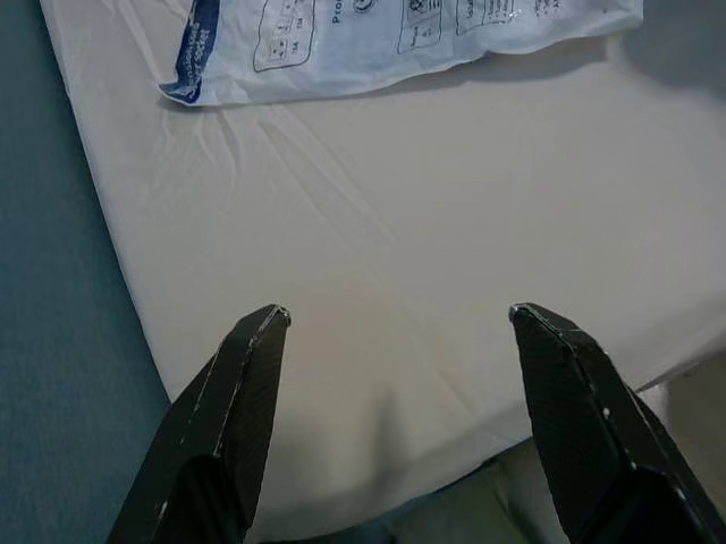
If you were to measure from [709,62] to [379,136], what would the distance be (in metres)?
0.163

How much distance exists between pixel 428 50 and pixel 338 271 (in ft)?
0.462

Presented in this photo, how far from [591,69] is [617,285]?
4.31 inches

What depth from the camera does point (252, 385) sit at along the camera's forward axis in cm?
8.3

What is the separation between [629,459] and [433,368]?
0.168 metres

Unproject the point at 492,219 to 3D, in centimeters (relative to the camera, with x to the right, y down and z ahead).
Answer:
(6.4, -2.6, 23.5)

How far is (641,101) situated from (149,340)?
0.326 metres

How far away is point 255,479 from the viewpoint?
8.2cm

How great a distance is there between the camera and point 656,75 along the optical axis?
21.8cm

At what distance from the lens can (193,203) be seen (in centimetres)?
33.2

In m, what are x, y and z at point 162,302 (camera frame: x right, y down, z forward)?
(-0.140, 0.021, 0.321)

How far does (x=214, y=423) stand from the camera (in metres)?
0.070

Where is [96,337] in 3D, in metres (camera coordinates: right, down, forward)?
(-0.182, 0.045, 0.314)

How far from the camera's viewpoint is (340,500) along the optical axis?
0.244 metres

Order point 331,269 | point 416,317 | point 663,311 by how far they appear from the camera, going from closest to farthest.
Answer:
1. point 663,311
2. point 416,317
3. point 331,269

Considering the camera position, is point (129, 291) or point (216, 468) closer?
point (216, 468)

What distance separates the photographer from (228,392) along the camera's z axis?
2.97 inches

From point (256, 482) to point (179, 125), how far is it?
1.110ft

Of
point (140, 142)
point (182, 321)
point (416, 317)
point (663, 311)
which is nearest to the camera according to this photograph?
point (663, 311)

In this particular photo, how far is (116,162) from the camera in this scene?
1.252 feet

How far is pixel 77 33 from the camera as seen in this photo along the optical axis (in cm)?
46.5

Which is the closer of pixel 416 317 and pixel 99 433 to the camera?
pixel 416 317

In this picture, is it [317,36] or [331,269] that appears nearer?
[331,269]
